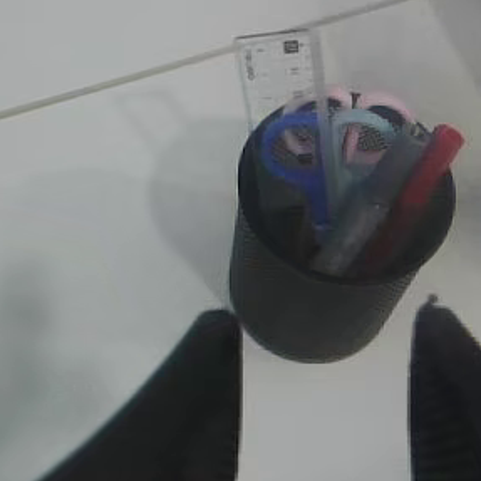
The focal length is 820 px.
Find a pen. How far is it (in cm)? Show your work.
Pixel: (366, 208)
Edge pixels: (353, 188), (388, 212)
Size in the image = sqrt((388 - 353)**2 + (212 - 188)**2) = 42 px
Real size ~ 1.6 cm
Distance from the camera = focal length * real size / size in the image = 820 * 1.6 / 42 = 31.2 cm
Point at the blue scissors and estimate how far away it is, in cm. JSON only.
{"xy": [290, 166], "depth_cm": 30.5}
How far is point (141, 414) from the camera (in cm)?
8.8
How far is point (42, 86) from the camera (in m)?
0.43
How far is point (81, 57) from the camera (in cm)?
43.8
